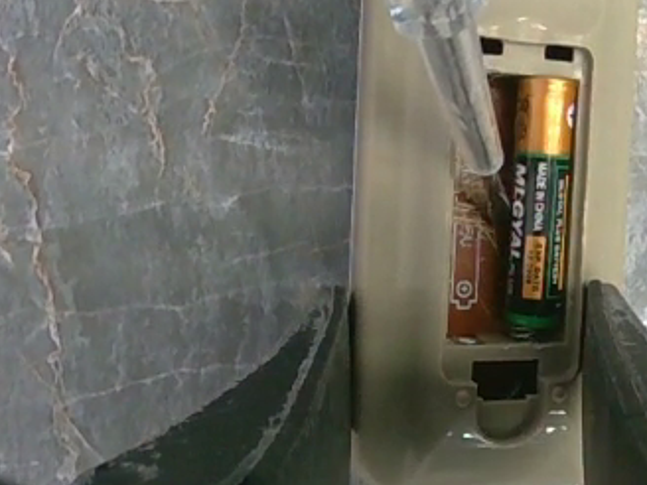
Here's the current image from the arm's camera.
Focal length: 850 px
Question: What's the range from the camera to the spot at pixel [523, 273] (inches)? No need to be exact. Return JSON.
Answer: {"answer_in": 6}

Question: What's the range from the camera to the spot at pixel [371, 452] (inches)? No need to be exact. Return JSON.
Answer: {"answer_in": 6}

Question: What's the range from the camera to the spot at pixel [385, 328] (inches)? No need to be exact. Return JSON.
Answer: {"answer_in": 6}

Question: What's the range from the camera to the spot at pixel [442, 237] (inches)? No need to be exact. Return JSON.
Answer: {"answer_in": 6}

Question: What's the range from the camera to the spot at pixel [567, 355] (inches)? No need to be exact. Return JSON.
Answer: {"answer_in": 6}

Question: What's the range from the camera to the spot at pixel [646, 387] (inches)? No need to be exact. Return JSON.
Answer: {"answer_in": 4}

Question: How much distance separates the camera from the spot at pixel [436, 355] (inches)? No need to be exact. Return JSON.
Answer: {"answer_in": 6}

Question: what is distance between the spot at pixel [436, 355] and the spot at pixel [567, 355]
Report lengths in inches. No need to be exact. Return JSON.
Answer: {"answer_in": 1}

